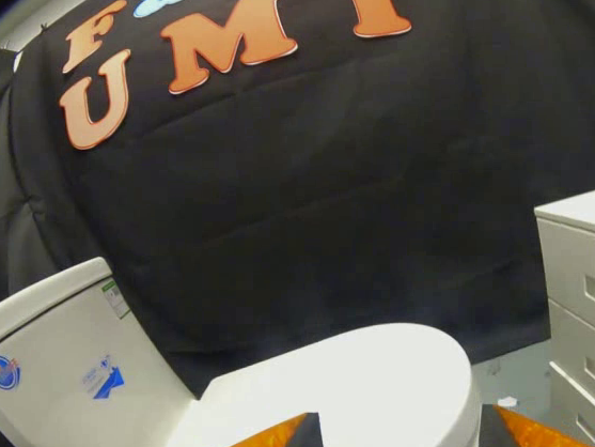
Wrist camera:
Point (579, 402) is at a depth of 12 inches.
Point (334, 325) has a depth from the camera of 40 inches.
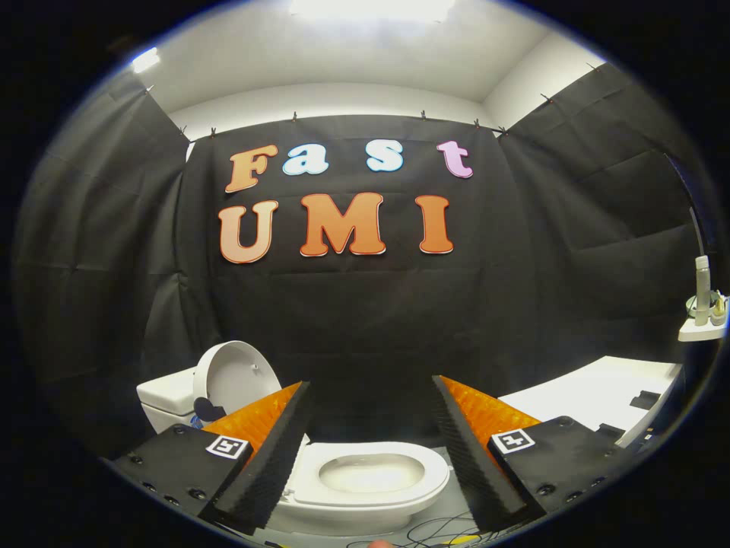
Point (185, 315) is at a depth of 41 inches.
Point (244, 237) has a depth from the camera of 45 inches.
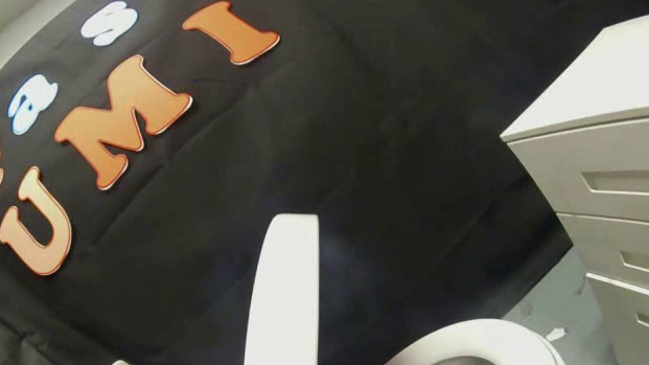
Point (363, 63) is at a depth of 39 inches.
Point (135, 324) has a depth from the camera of 35 inches.
